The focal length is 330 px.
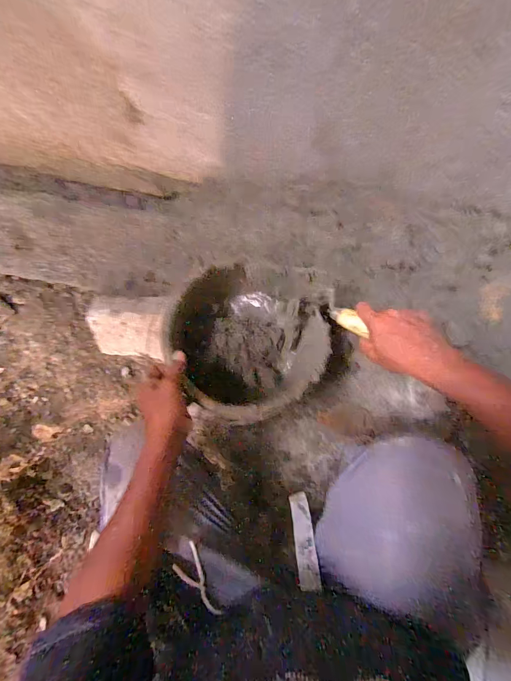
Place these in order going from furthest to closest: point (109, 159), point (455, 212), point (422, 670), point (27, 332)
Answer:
point (27, 332) > point (109, 159) > point (455, 212) > point (422, 670)

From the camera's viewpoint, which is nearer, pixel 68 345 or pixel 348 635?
pixel 348 635

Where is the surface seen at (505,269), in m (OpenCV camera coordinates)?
(0.489, -0.138, 0.636)

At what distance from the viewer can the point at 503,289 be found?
2.120 feet

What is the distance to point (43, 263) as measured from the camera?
751 millimetres

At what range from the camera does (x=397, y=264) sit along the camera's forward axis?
25.56 inches

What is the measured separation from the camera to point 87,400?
0.812 metres

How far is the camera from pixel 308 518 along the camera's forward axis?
421 millimetres

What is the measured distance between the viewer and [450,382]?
38.3 centimetres

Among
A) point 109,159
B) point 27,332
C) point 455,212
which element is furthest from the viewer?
point 27,332

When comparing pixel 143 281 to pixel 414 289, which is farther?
pixel 143 281

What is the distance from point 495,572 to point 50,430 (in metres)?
0.893

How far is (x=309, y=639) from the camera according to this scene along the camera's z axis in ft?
1.189

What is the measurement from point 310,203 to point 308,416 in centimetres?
45.5

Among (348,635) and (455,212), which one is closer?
(348,635)

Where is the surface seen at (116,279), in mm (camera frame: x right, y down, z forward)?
(-315, -139, 736)

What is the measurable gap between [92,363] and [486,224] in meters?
0.907

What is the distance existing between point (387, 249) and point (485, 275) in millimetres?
201

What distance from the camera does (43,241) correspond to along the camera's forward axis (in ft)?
2.475

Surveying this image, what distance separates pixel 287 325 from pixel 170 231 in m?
0.356

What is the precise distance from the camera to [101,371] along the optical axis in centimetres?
81.2

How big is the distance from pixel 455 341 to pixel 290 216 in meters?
0.426

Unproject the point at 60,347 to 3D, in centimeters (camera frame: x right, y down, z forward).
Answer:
(-48.6, 1.8, 81.1)
